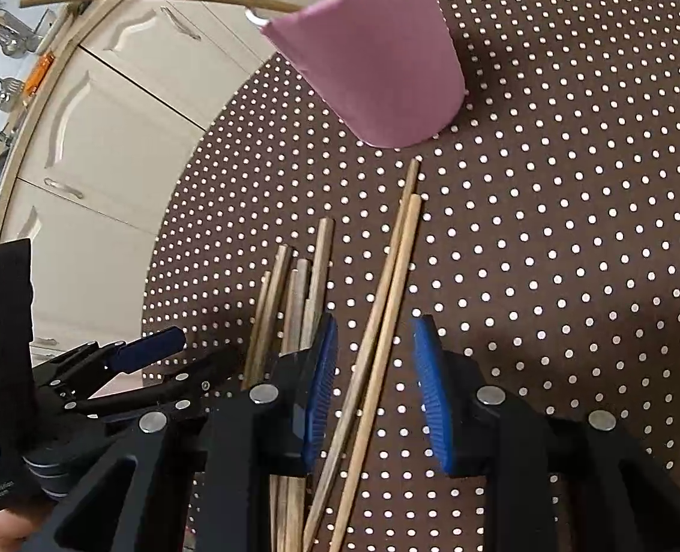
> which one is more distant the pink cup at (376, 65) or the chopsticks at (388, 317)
the chopsticks
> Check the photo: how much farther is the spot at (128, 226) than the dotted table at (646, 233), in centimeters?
around 89.3 cm
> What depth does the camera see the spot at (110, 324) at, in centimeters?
around 100.0 cm
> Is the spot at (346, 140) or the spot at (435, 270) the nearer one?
the spot at (435, 270)
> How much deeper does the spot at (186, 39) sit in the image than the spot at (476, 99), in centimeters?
around 55.1 cm
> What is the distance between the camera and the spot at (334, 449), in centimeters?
around 18.0 cm
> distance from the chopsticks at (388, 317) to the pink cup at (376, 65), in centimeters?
around 11.6 cm
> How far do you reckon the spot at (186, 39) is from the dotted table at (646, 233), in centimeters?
around 98.5 cm
